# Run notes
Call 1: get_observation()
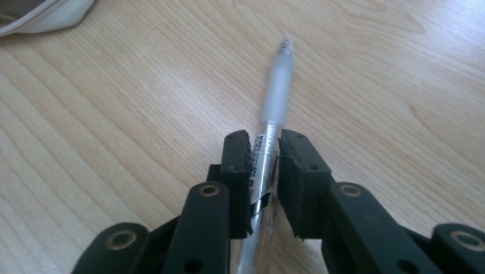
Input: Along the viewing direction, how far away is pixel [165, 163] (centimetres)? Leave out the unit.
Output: 11.6
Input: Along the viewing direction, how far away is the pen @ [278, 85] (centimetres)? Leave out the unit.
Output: 12.0
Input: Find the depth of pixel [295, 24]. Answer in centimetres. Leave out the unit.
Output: 14.4
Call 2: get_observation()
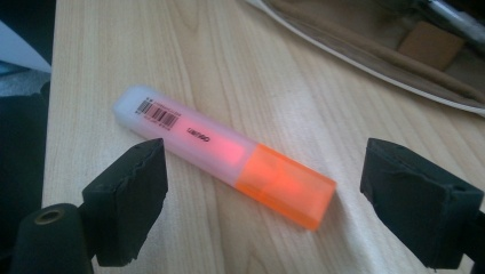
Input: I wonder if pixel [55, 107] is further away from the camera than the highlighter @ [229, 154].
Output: yes
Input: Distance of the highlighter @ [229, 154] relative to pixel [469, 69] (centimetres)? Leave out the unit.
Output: 14.0
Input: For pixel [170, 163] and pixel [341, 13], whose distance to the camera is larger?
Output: pixel [341, 13]
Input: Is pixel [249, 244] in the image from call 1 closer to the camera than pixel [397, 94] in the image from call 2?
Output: yes
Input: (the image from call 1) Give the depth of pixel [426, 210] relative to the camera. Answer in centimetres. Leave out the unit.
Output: 10.4
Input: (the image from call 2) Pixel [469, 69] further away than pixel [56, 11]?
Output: no
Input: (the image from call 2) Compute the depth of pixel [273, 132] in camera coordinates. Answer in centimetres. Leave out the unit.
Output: 13.8
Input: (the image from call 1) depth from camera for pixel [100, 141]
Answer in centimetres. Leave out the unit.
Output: 12.1
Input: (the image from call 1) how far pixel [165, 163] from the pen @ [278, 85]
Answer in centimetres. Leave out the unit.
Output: 6.5
